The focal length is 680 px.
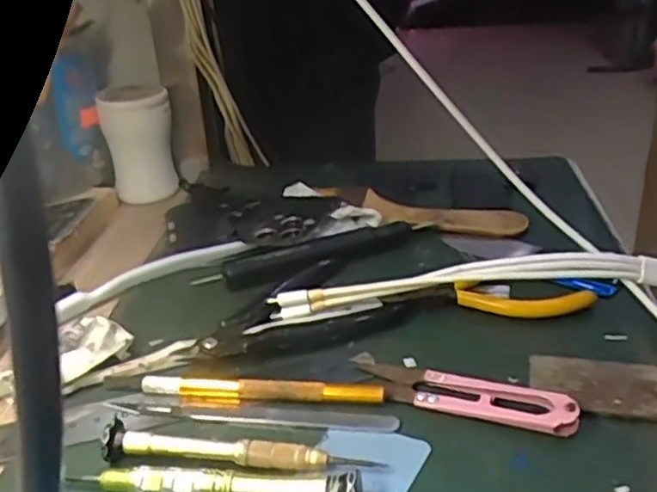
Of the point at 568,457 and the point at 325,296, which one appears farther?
the point at 325,296

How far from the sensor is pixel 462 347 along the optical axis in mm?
341

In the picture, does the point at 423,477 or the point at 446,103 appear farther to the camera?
the point at 446,103

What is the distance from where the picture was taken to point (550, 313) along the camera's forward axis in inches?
13.91

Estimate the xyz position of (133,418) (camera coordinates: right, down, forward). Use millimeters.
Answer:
(-89, 79, 310)

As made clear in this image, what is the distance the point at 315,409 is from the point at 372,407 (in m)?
0.026

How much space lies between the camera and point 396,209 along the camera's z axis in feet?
1.506

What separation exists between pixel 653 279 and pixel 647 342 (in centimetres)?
3.1

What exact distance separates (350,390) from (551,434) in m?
0.088

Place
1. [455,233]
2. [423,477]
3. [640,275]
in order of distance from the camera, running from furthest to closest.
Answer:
1. [455,233]
2. [640,275]
3. [423,477]

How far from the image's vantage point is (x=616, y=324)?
34.4 centimetres

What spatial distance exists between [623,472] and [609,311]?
0.112 metres

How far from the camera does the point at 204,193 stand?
0.495 metres

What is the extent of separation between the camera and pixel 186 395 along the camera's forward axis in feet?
1.047

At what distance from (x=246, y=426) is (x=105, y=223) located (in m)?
0.270

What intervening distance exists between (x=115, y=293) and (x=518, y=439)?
244 millimetres

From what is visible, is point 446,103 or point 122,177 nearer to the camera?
point 446,103

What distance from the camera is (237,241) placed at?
438 mm

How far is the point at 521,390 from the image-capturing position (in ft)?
0.977

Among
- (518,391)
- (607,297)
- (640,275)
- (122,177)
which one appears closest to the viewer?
(518,391)

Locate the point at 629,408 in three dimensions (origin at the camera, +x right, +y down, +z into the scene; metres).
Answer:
(0.129, 0.070, 0.290)

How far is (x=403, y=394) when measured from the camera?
1.010 ft

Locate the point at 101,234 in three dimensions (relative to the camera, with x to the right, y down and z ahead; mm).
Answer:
(-170, -9, 506)
